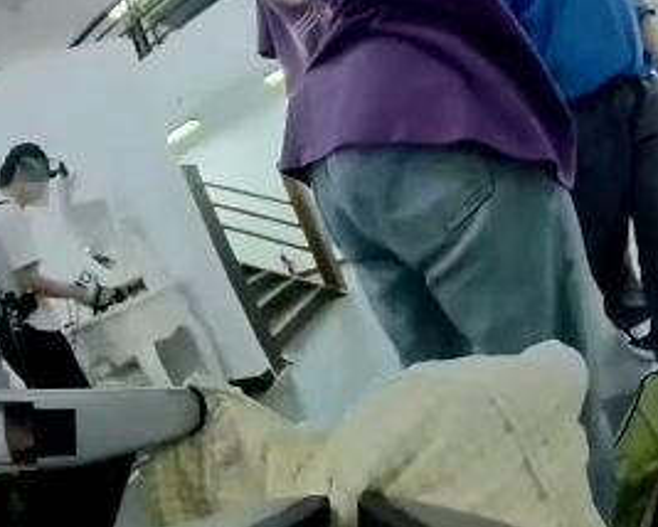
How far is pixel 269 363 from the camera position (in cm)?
202.4

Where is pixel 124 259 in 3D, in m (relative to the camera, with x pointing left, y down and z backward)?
(1.152, -0.041, -1.972)

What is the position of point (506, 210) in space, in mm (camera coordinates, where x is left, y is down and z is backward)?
(-172, -55, -342)

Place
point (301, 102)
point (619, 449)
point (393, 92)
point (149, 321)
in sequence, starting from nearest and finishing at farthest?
point (393, 92), point (301, 102), point (619, 449), point (149, 321)

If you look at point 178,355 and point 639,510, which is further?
point 178,355

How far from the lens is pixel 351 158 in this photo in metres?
0.382

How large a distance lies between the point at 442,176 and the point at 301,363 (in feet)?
6.411

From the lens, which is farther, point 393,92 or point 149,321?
point 149,321

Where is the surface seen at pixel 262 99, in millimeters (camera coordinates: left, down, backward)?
(734, -1816, -3989)

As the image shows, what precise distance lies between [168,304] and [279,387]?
0.734m

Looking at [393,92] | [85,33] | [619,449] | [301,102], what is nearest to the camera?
[393,92]

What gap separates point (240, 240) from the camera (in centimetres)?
371.5

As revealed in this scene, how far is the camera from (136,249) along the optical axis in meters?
1.950

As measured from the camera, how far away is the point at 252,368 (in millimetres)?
1997

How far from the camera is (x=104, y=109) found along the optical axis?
1845mm

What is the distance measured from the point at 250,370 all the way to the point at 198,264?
647 mm

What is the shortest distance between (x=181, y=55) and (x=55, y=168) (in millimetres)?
2041

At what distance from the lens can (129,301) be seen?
158.4 cm

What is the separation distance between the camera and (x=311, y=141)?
43.5cm

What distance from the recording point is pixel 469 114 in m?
0.333

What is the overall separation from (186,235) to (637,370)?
6.755ft

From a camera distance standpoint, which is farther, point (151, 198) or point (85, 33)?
point (85, 33)

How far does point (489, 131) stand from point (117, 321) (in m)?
1.689
